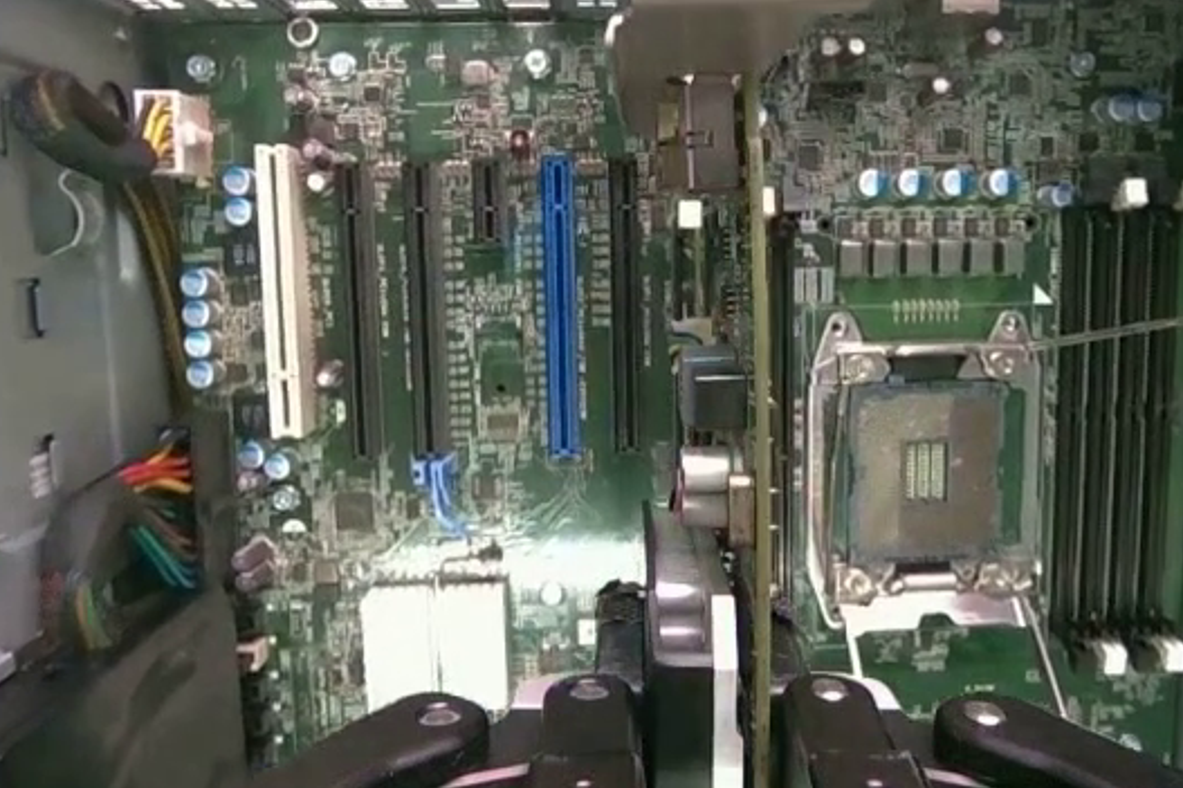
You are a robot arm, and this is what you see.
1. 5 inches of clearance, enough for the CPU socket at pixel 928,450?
Yes
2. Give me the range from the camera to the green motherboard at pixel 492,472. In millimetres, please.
Around 279 millimetres
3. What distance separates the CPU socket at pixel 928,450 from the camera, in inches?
Around 11.2 inches
